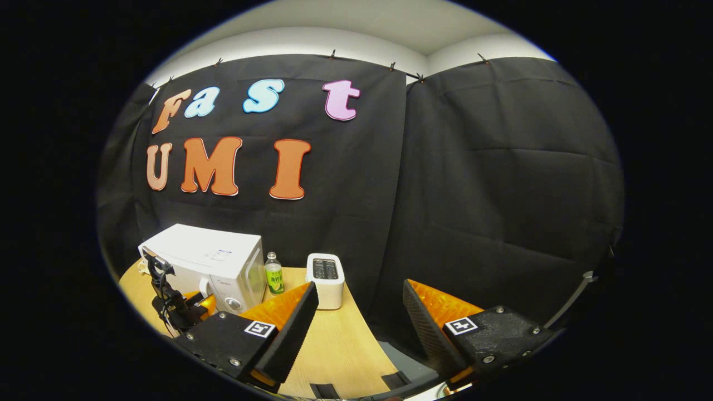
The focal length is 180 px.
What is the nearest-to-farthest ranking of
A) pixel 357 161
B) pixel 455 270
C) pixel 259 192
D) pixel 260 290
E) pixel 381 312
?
pixel 260 290
pixel 455 270
pixel 259 192
pixel 357 161
pixel 381 312

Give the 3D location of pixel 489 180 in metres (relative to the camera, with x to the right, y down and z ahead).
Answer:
(0.490, -0.103, 0.523)

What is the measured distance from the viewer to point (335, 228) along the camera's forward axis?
88.3cm

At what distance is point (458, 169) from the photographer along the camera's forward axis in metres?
0.659

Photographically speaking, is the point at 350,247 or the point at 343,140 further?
the point at 350,247

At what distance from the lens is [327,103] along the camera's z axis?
72.2 cm

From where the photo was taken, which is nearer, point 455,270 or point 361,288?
point 455,270

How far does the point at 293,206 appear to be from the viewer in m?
0.796

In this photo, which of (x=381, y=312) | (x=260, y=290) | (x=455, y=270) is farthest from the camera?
(x=381, y=312)

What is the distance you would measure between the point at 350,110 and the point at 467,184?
2.196 ft

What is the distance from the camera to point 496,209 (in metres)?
0.495

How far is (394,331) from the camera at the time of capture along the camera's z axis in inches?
33.93

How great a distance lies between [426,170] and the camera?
831mm

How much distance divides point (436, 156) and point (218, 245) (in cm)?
99.9

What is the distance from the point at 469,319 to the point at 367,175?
84.2 cm

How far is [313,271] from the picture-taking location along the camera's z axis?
0.554m

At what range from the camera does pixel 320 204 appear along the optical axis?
2.745 ft

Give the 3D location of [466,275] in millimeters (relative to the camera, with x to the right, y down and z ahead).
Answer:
(437, 322, 563)

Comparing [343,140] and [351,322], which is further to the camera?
[343,140]

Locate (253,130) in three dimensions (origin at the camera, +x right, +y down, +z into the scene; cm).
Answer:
(-47.8, -38.7, 64.1)

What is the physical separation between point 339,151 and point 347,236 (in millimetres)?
490

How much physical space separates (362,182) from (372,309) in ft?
3.393

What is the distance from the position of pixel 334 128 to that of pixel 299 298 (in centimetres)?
82.7
